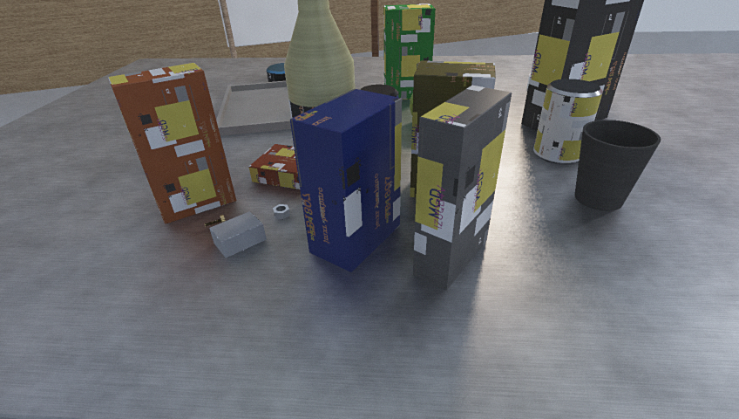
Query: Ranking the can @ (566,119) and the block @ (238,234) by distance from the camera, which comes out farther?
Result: can
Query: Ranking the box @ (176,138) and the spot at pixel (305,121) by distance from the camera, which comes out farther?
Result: box @ (176,138)
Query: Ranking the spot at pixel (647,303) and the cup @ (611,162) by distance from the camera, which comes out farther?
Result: cup @ (611,162)
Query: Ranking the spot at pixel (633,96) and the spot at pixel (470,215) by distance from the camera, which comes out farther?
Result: spot at pixel (633,96)
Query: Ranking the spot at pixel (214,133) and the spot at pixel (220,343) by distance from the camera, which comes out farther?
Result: spot at pixel (214,133)
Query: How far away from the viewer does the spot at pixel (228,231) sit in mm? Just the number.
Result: 468
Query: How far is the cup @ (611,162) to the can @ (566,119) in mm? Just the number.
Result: 129
